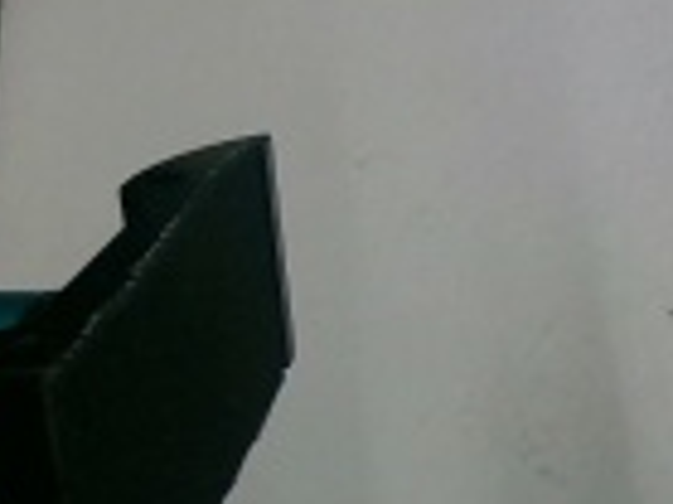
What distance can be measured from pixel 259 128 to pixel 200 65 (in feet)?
0.090

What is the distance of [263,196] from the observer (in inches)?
4.12

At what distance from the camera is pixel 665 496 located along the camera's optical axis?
215 millimetres

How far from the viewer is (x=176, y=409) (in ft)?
0.282

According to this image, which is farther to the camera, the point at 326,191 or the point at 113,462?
the point at 326,191

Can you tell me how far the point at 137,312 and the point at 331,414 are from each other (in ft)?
0.533

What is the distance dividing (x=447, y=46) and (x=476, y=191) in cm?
4.6

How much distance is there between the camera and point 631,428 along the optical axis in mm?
223

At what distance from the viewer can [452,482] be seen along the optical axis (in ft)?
0.743

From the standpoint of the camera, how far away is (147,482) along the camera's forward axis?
82mm

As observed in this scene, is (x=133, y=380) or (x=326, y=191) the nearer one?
(x=133, y=380)

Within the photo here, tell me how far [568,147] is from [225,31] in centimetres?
10.0

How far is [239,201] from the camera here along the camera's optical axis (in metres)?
0.098

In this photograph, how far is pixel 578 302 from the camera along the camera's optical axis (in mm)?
238

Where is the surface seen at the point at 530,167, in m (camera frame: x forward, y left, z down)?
(0.256, -0.047, -0.021)

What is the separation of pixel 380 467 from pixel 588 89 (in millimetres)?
106

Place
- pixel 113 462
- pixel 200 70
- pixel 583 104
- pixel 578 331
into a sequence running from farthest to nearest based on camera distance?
1. pixel 200 70
2. pixel 583 104
3. pixel 578 331
4. pixel 113 462

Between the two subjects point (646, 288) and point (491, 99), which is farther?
point (491, 99)

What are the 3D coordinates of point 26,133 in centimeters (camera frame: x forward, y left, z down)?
(28.9, 7.6, -3.1)

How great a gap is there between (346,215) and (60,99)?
8.5 centimetres

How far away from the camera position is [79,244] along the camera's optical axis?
0.888 ft

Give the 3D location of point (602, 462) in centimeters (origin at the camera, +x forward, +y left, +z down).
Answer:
(22.1, -5.6, 4.5)

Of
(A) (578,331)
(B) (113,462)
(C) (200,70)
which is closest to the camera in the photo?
(B) (113,462)
